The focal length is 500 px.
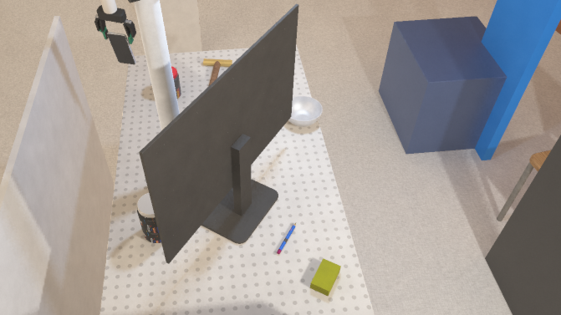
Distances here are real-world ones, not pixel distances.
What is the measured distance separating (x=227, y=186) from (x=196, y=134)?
295mm

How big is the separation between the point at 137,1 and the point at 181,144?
1.156 feet

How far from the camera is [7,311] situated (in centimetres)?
118.1

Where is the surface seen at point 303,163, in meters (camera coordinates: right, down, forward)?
(0.071, 0.019, 1.596)

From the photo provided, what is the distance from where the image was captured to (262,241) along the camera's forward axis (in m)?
1.386

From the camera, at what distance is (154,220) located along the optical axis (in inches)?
50.52

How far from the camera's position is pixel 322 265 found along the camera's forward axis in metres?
1.311

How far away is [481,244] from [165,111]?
1.888m

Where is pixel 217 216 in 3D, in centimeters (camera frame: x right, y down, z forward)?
(-18.0, 17.1, 142.5)

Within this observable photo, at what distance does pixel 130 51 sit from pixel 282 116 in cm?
62.8

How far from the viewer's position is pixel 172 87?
1272 millimetres

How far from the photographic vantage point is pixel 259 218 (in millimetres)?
1427

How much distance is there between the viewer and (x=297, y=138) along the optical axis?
167.5cm

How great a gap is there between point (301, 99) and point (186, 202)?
74.0 centimetres

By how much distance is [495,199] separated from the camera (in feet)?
9.051

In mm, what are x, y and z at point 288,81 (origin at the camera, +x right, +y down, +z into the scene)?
(21, -216, 1426)

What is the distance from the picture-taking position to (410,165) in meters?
2.908

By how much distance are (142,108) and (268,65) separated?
0.677 m
